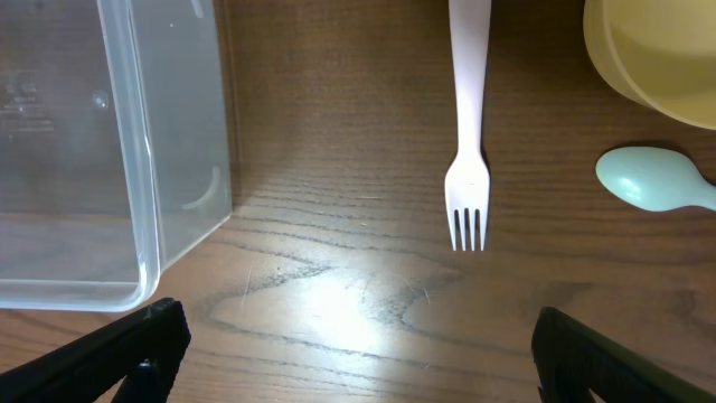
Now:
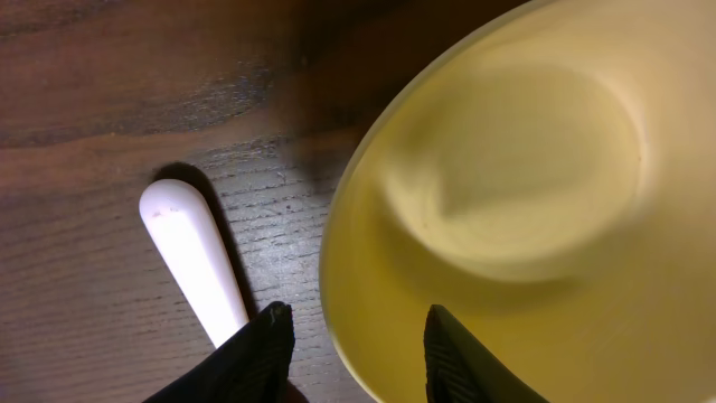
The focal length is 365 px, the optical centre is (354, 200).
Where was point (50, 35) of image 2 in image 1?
out of view
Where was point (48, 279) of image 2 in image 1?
[356, 20]
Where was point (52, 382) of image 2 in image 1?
[313, 110]
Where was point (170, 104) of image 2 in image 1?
out of view
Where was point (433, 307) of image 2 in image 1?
on the gripper
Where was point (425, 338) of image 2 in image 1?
on the gripper
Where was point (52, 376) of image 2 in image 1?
[315, 105]
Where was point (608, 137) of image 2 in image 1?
out of view
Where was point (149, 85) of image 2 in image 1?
out of view
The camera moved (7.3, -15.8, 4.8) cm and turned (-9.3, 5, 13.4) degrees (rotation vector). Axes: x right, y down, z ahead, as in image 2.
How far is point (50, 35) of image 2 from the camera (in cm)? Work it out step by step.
In image 1: out of view, so can't triangulate
Depth ≈ 10.2 cm
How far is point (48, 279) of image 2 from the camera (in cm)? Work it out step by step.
In image 1: (356, 20)
Lens distortion: small
Corrected for the turn = (356, 20) rotated by (9.3, -5, -13.4) degrees = (269, -53)
Parallax in y = -53 − 279 = -332 px
Pixels from centre = -53 − 200 = -253 px
Depth = (focal length × move down − pixels from centre × move ahead) / parallax = (365 × (-15.8) − (-253) × 4.8) / (-332) = (-5767 − (-1214.4)) / (-332) = -4552.6 / (-332) = 13.7 cm
